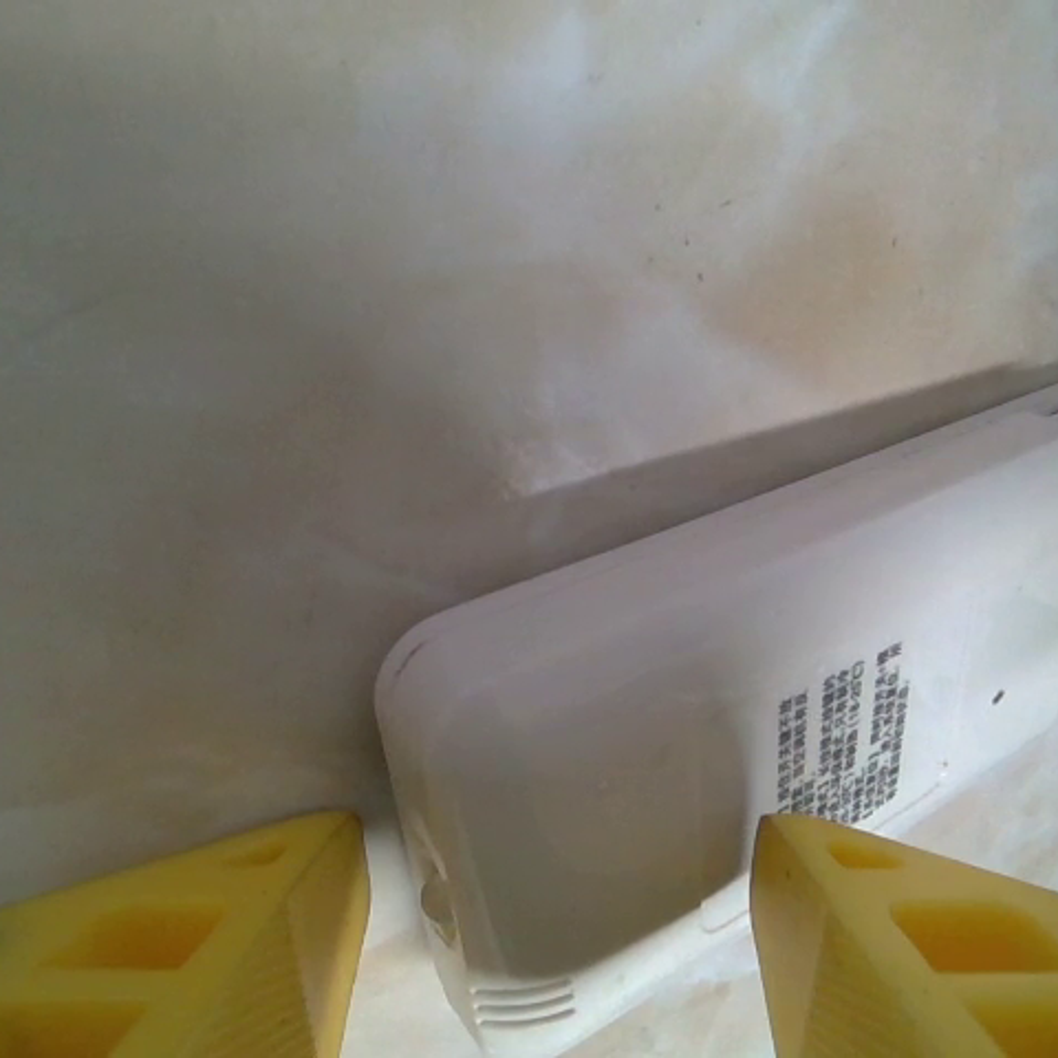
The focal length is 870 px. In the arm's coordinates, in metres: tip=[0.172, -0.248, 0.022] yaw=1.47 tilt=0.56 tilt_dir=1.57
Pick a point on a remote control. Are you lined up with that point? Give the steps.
Remote control: pixel (743, 706)
Going straight down, the gripper lands at: (559, 852)
Error right in the image ≈ 0.016 m
Error up in the image ≈ 0.018 m
Image right, in the arm's axes = (cos(yaw), sin(yaw)) = (cos(1.47), sin(1.47)) = (0.101, 0.995)
Image up, in the arm's axes = (-sin(yaw), cos(yaw)) = (-0.995, 0.101)
Move = error right × image right + error up × image up = 0.016 × (0.101, 0.995) + 0.018 × (-0.995, 0.101) = (-0.016, 0.018) m
Goal = tip + move = (0.172, -0.248) + (-0.016, 0.018) = (0.156, -0.230) m
Distance to move = √((-0.016)² + 0.018²) = 0.024 m
Lined up (within 0.02 m)? 0.024 ≥ 0.02, so no
